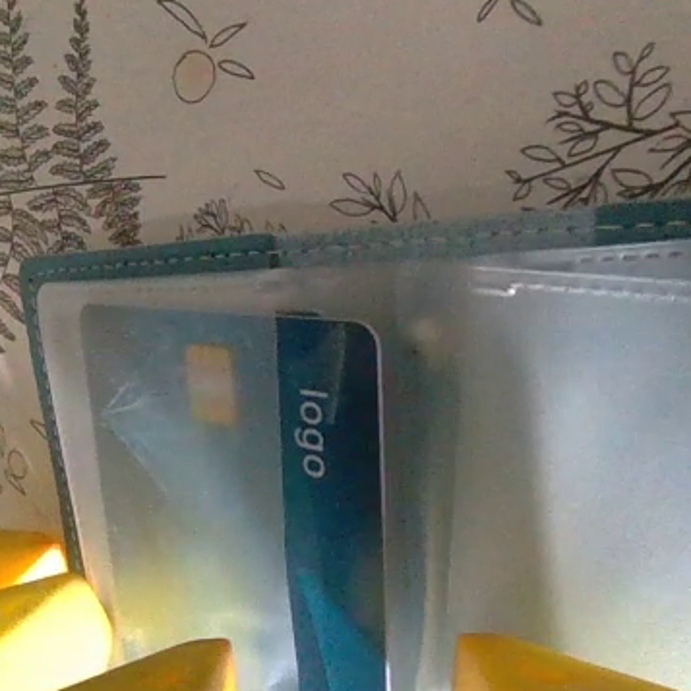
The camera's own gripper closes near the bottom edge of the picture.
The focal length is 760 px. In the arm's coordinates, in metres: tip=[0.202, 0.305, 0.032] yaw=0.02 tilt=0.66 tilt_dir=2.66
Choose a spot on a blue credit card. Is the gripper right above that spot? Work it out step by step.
Blue credit card: pixel (331, 508)
Going straight down, the gripper lands at: (392, 639)
Error right in the image ~ -0.007 m
Error up in the image ~ 0.018 m
Image right, in the arm's axes = (cos(yaw), sin(yaw)) = (cos(0.02), sin(0.02)) = (1.000, 0.020)
Image up, in the arm's axes = (-sin(yaw), cos(yaw)) = (-0.020, 1.000)
Move = error right * image right + error up * image up = -0.007 * (1.000, 0.020) + 0.018 * (-0.020, 1.000) = (-0.007, 0.018) m
Target = tip + move = (0.202, 0.305) + (-0.007, 0.018) = (0.195, 0.323) m
Length of the move = sqrt((-0.007)**2 + 0.018**2) = 0.019 m
Lined up (within 0.02 m)? 0.019 < 0.02, so yes
